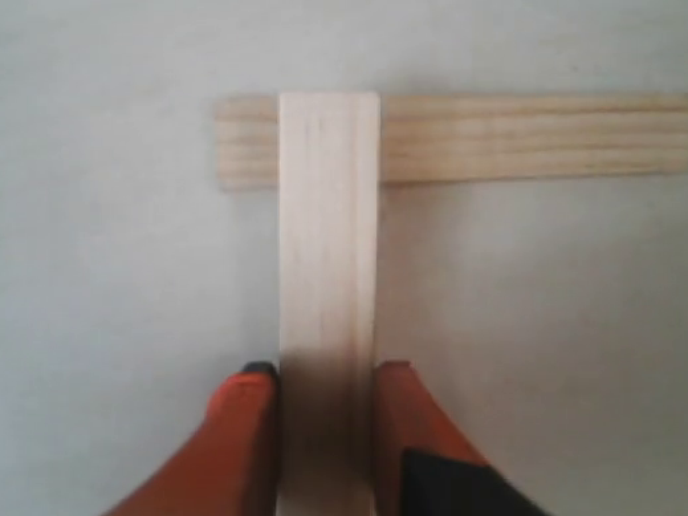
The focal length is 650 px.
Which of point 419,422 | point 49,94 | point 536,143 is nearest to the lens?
point 419,422

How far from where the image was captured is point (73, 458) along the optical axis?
0.420ft

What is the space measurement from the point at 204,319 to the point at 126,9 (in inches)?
2.54

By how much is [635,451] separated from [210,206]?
0.111 m

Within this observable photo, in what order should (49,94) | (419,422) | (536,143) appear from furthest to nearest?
(536,143), (49,94), (419,422)

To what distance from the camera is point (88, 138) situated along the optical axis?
12.8 centimetres

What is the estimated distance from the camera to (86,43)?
128 mm

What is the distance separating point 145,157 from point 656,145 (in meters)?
0.116

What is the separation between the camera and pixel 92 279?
12.9 centimetres

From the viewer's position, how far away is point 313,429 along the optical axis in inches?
3.60

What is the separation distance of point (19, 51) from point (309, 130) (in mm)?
63

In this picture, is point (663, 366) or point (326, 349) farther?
point (663, 366)

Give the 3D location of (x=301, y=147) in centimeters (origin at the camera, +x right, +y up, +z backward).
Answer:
(-0.7, 1.9, -10.9)

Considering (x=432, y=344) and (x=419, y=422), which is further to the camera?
(x=432, y=344)

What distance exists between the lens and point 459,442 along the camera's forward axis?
88mm

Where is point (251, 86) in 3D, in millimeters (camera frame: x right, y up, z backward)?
(-19, 36, -134)

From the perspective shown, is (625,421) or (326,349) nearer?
(326,349)

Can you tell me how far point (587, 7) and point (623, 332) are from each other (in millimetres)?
76

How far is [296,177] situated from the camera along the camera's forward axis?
0.358 feet

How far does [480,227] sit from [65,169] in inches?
3.48

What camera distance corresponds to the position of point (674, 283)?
15.8 cm

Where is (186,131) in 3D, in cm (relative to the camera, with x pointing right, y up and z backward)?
(-3.2, 2.6, -13.2)

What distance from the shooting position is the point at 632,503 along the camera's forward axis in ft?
0.510
